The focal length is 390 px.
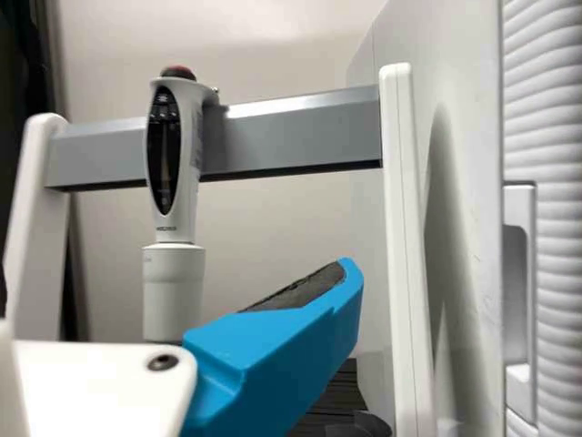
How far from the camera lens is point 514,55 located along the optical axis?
172 millimetres

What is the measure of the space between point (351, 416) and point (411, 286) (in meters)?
0.43

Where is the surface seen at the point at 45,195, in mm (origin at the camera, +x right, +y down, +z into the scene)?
(-183, -18, 300)

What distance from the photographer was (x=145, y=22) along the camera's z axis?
0.92 m

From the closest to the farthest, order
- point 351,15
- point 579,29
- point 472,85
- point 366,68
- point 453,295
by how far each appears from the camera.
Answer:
point 579,29 → point 472,85 → point 453,295 → point 366,68 → point 351,15

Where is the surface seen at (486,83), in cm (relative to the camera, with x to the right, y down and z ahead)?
(9.4, -6.5, 19.3)

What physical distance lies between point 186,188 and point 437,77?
0.17 m

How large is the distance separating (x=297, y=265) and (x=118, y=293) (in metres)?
0.48

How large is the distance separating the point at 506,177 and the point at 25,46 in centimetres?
108.9

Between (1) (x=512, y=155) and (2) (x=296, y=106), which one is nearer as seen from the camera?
(1) (x=512, y=155)

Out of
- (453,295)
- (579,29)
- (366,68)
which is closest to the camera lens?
(579,29)

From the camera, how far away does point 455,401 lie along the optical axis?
24.9cm

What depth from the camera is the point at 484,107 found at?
197 mm

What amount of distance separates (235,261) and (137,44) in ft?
1.81

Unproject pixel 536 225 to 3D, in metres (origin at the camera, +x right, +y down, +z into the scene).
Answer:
(0.103, 0.003, 0.169)

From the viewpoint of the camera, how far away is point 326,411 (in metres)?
0.58

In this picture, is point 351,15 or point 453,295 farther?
point 351,15

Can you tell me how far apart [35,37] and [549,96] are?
111.1 cm

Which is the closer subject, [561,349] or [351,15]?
[561,349]

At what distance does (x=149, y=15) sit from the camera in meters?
0.91

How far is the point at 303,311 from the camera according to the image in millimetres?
85

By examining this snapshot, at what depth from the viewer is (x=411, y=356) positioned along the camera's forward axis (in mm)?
204

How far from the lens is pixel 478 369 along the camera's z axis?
219 mm
